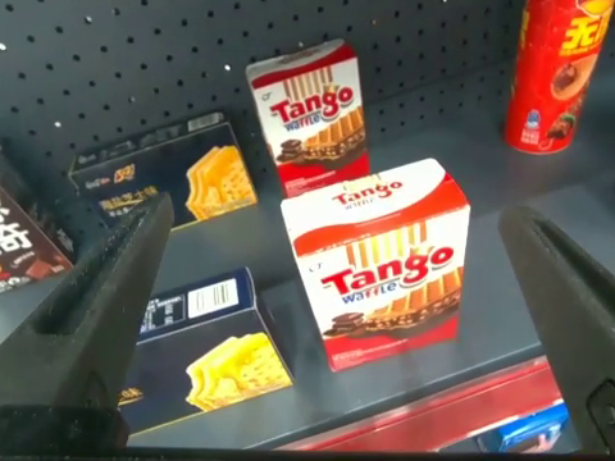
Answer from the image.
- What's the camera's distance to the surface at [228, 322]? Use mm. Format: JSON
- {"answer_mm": 249}
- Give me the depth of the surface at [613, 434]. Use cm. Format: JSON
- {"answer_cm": 7.8}
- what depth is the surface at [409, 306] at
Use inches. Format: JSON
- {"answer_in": 11.0}
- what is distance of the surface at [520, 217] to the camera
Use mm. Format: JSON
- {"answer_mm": 114}
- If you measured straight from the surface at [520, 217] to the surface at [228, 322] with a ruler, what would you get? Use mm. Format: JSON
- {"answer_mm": 179}
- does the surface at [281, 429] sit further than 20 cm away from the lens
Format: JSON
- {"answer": true}
